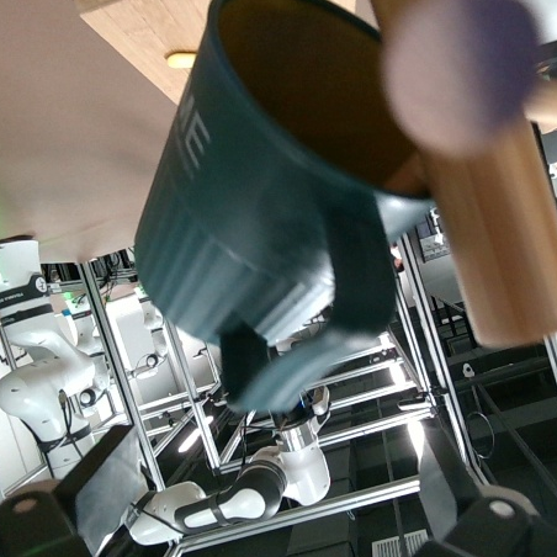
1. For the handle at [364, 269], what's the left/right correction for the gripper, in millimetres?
23 mm to the right.
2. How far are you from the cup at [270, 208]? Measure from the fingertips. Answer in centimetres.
8.8 cm.
